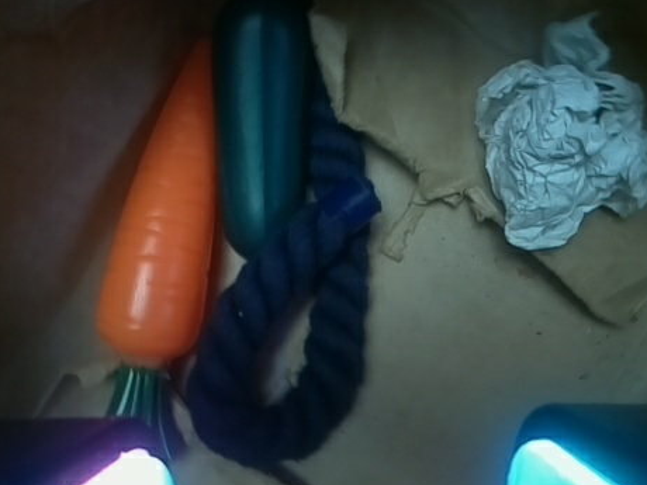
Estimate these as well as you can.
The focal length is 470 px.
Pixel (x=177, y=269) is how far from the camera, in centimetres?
15.0 cm
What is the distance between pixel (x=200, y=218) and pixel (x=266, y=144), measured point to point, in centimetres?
3.3 cm
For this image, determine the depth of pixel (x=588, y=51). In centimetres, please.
13.8 cm
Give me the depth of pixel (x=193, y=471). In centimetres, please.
15.9 cm
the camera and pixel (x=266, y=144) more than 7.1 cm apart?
yes
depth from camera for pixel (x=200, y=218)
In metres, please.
0.155 m
